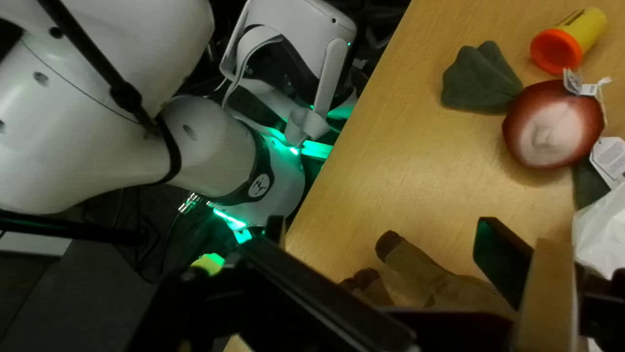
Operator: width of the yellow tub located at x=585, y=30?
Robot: The yellow tub located at x=585, y=30: about 44 mm.
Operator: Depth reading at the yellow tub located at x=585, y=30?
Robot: It's about 355 mm away.
